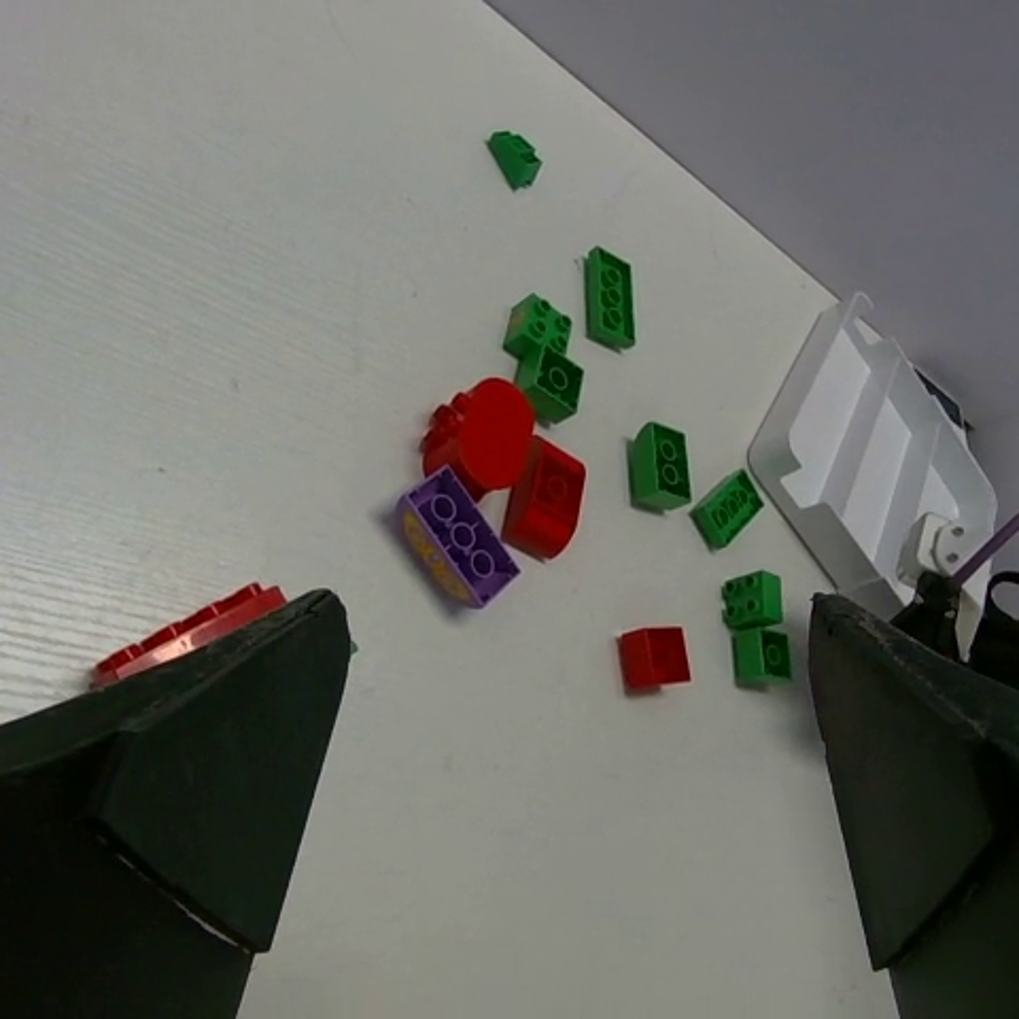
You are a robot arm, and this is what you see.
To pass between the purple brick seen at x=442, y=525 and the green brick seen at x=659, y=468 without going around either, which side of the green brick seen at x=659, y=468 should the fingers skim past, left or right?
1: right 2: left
2
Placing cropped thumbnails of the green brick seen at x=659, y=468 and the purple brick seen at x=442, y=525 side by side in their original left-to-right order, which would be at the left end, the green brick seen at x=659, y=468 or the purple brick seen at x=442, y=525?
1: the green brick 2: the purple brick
2
